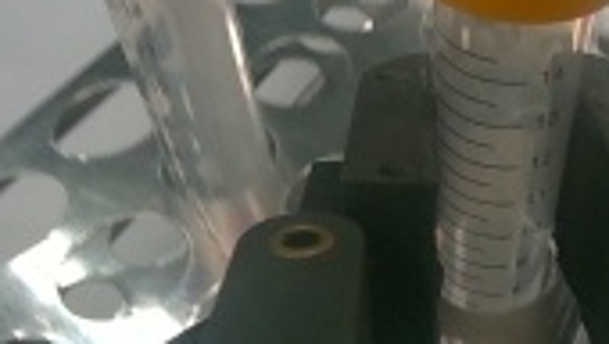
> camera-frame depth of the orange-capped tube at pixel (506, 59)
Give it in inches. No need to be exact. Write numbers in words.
Three inches
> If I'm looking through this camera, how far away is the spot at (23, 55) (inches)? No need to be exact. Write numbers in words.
Eleven inches
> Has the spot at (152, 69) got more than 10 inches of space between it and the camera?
No
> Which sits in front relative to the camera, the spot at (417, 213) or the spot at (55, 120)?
The spot at (417, 213)
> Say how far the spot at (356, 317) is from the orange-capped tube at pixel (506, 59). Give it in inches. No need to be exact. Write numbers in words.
One inch
